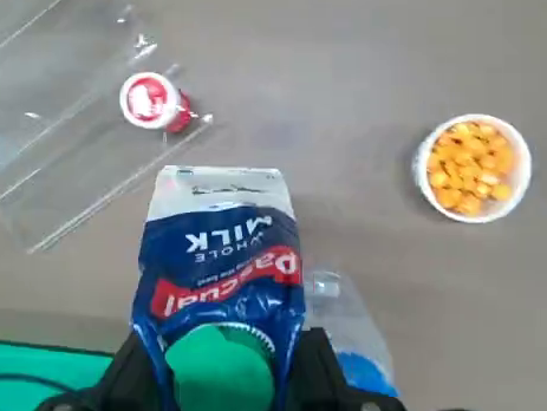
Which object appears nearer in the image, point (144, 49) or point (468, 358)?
point (144, 49)

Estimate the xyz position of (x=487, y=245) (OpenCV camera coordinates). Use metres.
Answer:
(0.266, 0.049, 0.574)

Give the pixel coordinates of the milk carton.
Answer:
[221, 268]

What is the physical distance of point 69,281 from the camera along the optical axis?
588mm

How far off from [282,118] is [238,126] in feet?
0.18

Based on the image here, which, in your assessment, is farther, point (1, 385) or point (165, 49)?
point (1, 385)

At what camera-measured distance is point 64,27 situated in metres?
0.55

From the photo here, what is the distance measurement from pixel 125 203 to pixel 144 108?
16.8 cm

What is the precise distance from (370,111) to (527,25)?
208 mm

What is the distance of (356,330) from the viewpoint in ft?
1.31

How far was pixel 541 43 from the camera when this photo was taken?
1.791 ft

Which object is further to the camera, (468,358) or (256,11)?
(468,358)

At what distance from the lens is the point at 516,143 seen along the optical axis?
1.619 feet

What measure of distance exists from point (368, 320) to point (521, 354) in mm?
280

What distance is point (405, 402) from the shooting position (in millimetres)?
599

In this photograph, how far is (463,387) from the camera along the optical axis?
59.5 cm

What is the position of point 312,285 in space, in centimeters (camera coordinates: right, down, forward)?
(4.4, 9.2, 52.9)

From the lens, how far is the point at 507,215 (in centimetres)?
56.9
